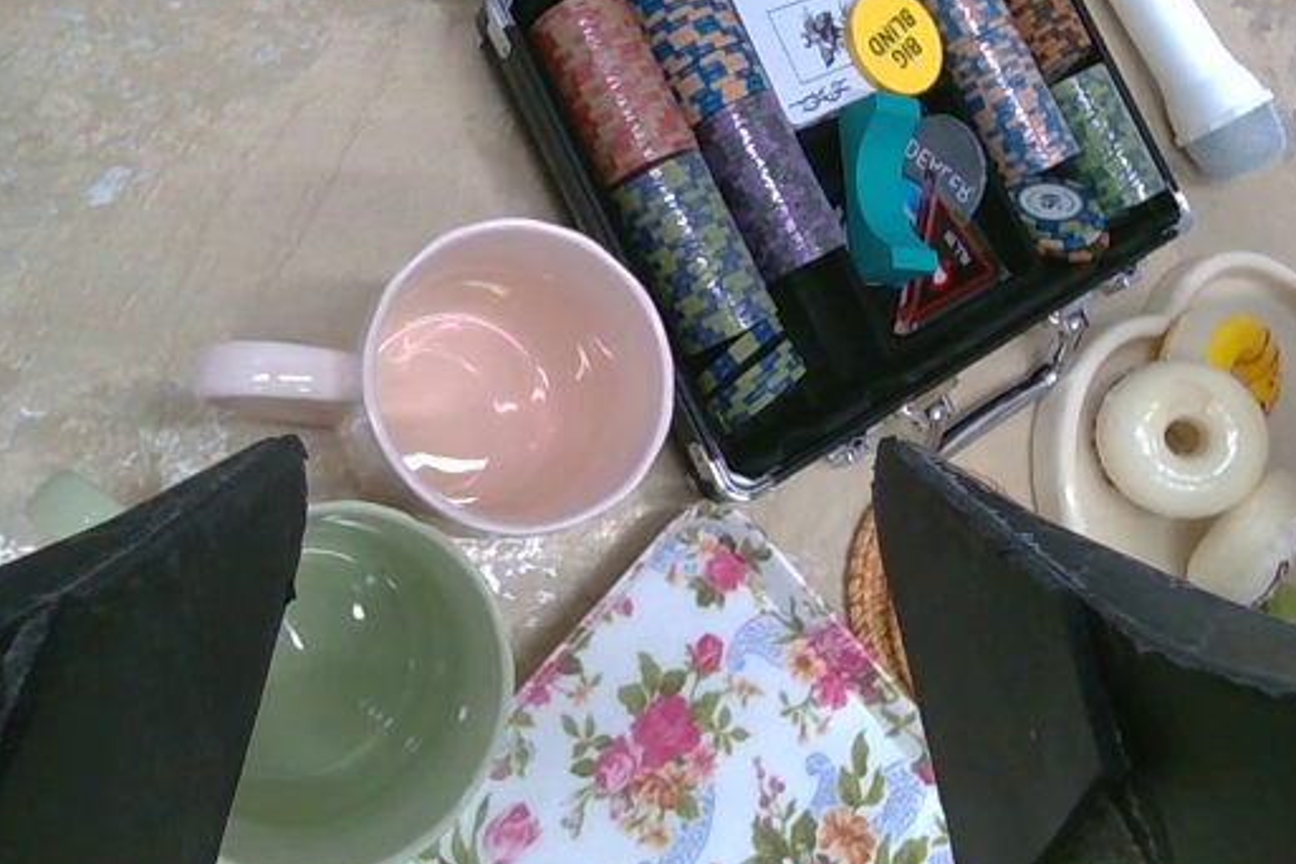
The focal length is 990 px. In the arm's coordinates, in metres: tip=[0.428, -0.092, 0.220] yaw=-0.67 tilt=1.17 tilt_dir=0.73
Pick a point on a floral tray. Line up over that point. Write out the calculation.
Floral tray: at (711, 744)
Going straight down, the gripper lands at: (433, 518)
Offset right in the image ≈ 0.121 m
Offset up in the image ≈ -0.070 m
Image right, in the arm's axes = (cos(yaw), sin(yaw)) = (cos(-0.67), sin(-0.67)) = (0.784, -0.621)
Image up, in the arm's axes = (-sin(yaw), cos(yaw)) = (0.621, 0.784)
Move = offset right × image right + offset up × image up = 0.121 × (0.784, -0.621) + (-0.070) × (0.621, 0.784) = (0.051, -0.130) m
New position = tip + move = (0.428, -0.092) + (0.051, -0.130) = (0.479, -0.222) m
Distance to move = √(0.051² + (-0.130)²) = 0.140 m
Lined up before the move (within 0.02 m)? 0.140 ≥ 0.02, so no
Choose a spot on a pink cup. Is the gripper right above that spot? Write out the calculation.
Pink cup: at (509, 380)
Going straight down, the gripper lands at: (433, 518)
Offset right in the image ≈ 0.038 m
Offset up in the image ≈ 0.055 m
Image right, in the arm's axes = (cos(yaw), sin(yaw)) = (cos(-0.67), sin(-0.67)) = (0.784, -0.621)
Image up, in the arm's axes = (-sin(yaw), cos(yaw)) = (0.621, 0.784)
Move = offset right × image right + offset up × image up = 0.038 × (0.784, -0.621) + 0.055 × (0.621, 0.784) = (0.064, 0.020) m
New position = tip + move = (0.428, -0.092) + (0.064, 0.020) = (0.492, -0.072) m
Distance to move = √(0.064² + 0.020²) = 0.067 m
Lined up (within 0.02 m)? 0.067 ≥ 0.02, so no
